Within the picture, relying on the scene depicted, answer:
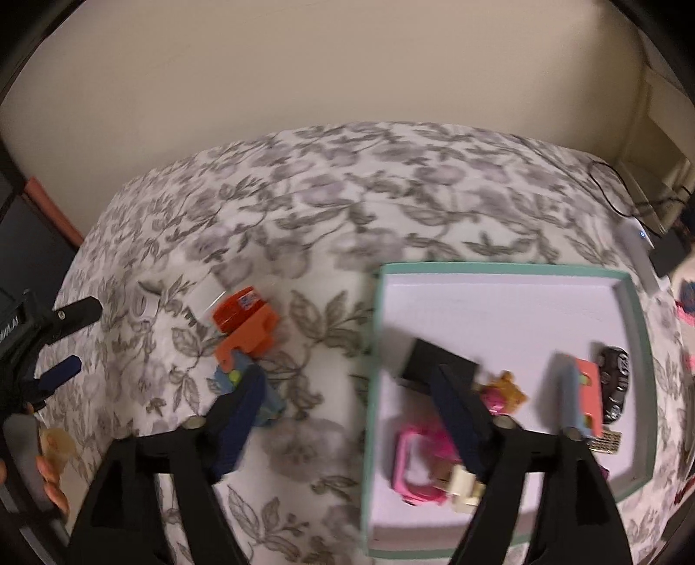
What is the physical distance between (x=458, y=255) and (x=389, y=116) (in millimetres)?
310

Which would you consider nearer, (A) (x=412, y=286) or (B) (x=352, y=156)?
(A) (x=412, y=286)

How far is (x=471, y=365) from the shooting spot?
0.156 m

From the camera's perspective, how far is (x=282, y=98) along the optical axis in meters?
0.372

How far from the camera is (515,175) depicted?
0.279 m

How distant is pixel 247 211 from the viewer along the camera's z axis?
31.6 centimetres

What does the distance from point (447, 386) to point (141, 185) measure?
748 millimetres

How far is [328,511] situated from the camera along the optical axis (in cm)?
15.7

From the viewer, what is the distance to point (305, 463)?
17.9 cm

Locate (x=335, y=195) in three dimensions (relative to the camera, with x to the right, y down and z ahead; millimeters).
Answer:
(-12, -121, 295)

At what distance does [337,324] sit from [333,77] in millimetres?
407

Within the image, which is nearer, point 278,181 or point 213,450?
point 213,450

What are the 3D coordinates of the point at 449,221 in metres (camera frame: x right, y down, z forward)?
(0.109, -0.081, 0.258)

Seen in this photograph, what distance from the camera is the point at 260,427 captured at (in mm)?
197

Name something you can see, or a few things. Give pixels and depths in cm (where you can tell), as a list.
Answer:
- floral bedspread (348, 209): 28.6 cm
- black box (428, 359): 16.2 cm
- blue-and-coral block (582, 396)
- pink toy (417, 461): 16.5 cm
- black key fob (613, 383)
- teal-rimmed tray (634, 300)

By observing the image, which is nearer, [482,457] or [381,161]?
[482,457]

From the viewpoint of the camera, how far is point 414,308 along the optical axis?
0.221 meters

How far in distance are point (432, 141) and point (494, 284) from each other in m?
0.249
